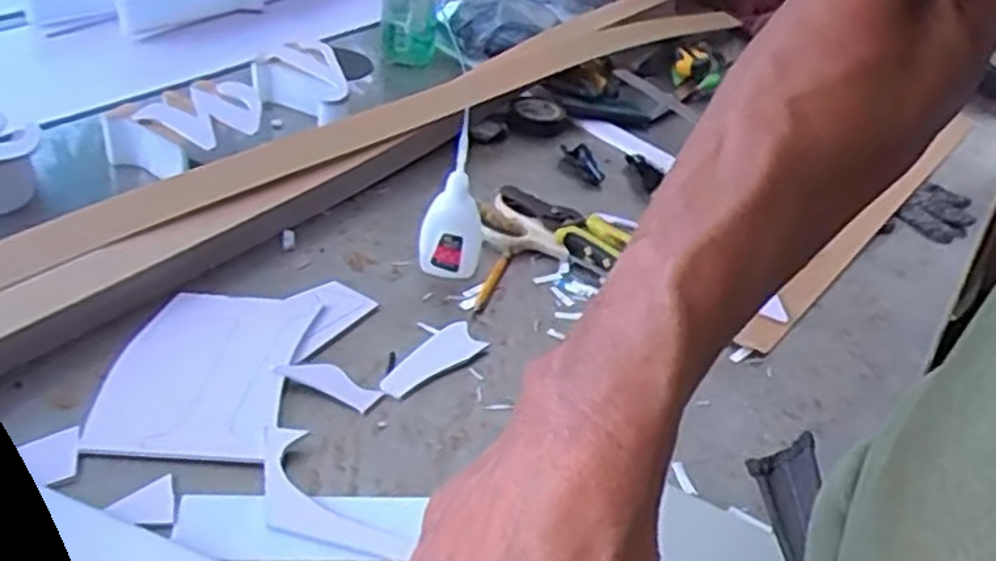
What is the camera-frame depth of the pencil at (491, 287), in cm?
60.7
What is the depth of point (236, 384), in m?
0.50
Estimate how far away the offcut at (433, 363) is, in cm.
53.1
